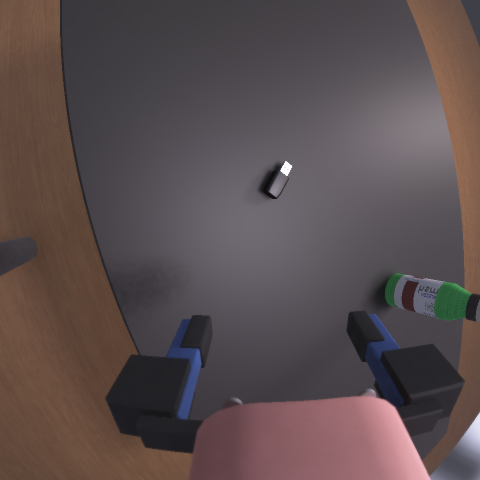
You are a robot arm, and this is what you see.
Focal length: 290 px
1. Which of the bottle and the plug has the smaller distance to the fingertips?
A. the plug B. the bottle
A
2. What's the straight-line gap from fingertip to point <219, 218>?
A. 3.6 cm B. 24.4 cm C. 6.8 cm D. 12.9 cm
D
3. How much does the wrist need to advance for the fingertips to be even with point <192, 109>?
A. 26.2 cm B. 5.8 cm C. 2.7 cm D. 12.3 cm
D
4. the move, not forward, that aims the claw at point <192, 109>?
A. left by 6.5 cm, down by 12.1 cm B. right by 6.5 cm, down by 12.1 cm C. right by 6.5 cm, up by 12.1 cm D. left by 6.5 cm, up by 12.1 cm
D
